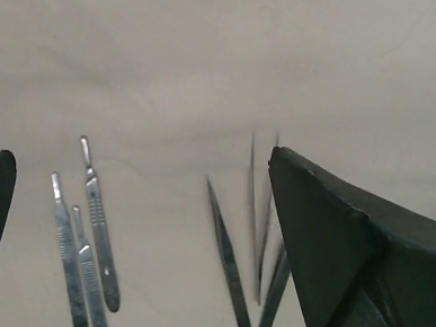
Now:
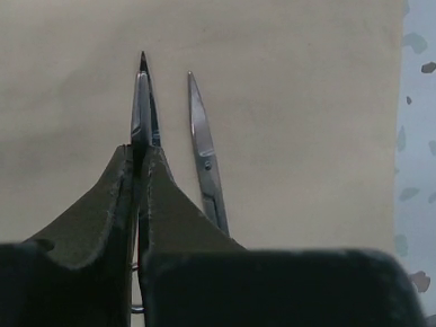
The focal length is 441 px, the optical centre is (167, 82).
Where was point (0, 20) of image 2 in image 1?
[432, 145]
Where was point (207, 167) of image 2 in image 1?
out of view
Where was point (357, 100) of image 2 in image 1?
out of view
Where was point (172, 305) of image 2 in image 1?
on the gripper
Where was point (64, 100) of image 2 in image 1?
out of view
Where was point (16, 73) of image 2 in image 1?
[435, 174]
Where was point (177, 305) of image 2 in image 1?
on the gripper
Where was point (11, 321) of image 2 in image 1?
on the gripper
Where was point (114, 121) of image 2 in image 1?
out of view
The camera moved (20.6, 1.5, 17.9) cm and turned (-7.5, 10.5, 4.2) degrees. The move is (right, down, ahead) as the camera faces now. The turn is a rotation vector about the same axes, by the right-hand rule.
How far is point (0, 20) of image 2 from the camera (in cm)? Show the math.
Same point in image 1: (432, 145)
Lens distortion: small
Without the rotation = (432, 145) rotated by (7.5, -10.5, -4.2) degrees = (332, 69)
Disparity in x = 332 - 0 = 332 px
Pixels from centre = 332 - 167 = 165 px
Depth = (focal length * move right - pixels from centre * move ahead) / disparity = (441 * 20.6 - 165 * 17.9) / 332 = (9084.6 - 2953.5) / 332 = 6131.1 / 332 = 18.5 cm
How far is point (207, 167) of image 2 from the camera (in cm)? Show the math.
Same point in image 1: out of view, so can't triangulate
Estimated depth ≈ 21.8 cm
